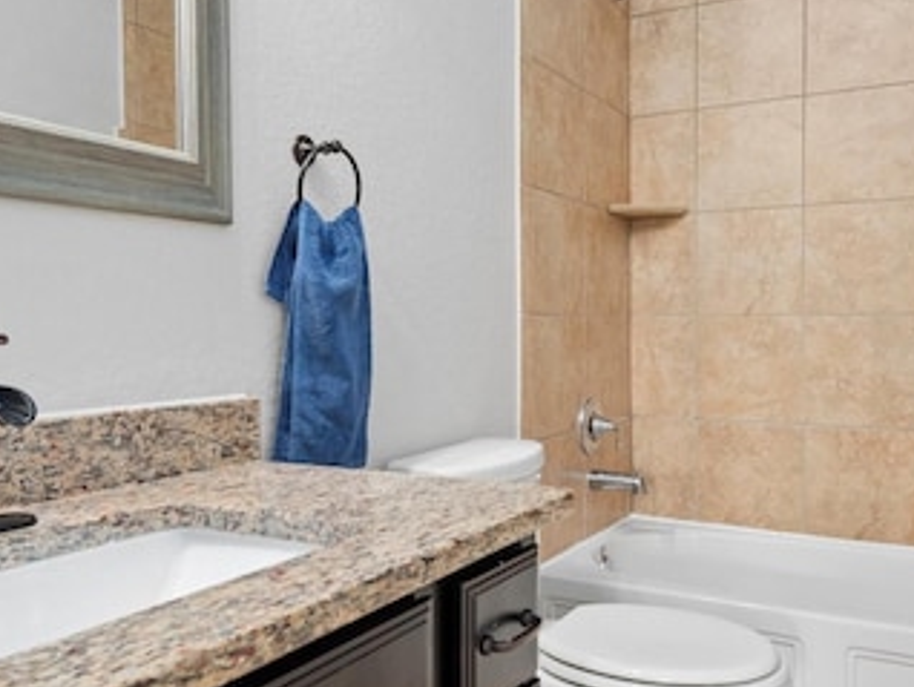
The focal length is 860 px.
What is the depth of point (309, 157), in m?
1.43
